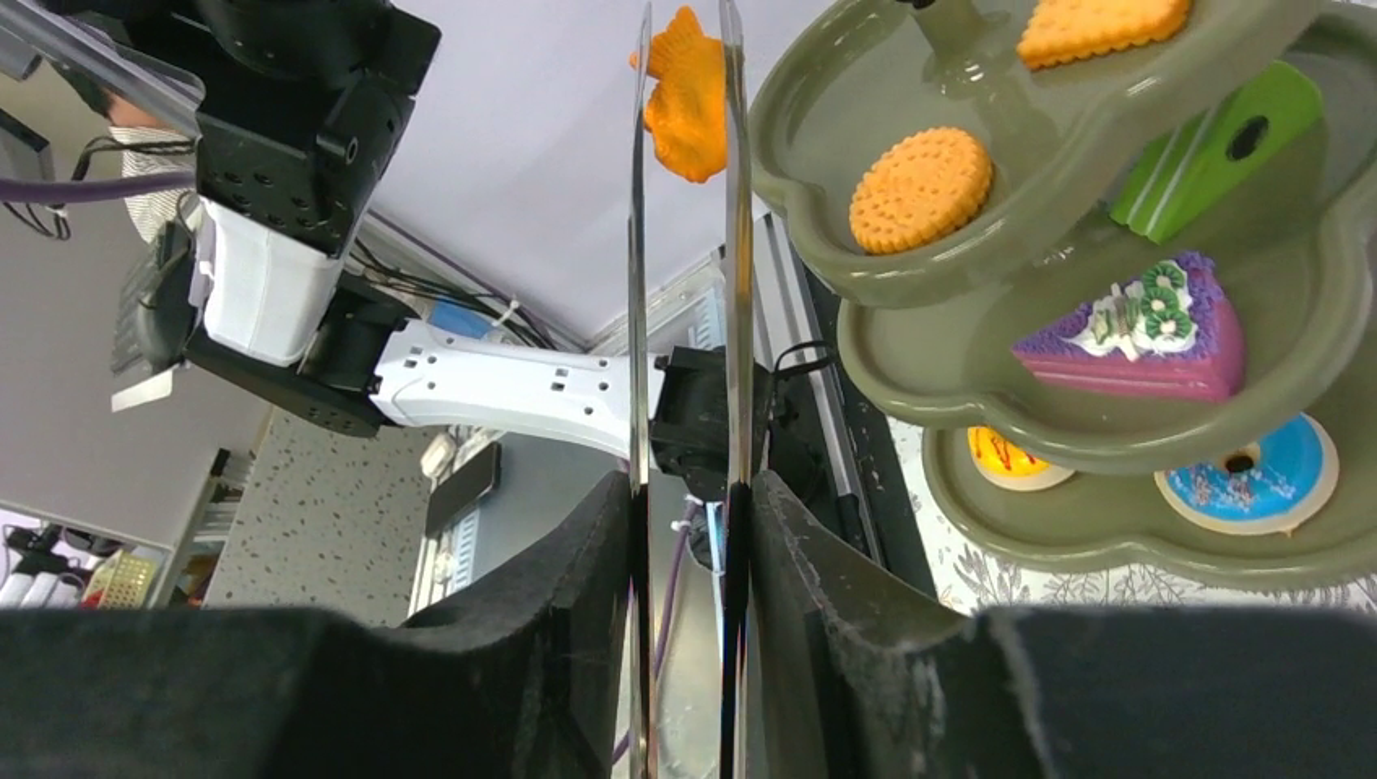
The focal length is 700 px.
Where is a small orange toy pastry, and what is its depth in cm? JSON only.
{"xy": [686, 106], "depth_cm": 17.2}
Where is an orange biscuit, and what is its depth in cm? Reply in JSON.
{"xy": [919, 195], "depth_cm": 22.5}
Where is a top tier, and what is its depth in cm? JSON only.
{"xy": [897, 68], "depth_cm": 28.0}
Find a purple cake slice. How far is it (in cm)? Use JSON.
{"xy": [1150, 341], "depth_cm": 23.9}
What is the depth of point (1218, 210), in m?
0.279
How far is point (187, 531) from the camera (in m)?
1.926
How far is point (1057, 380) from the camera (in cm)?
28.2
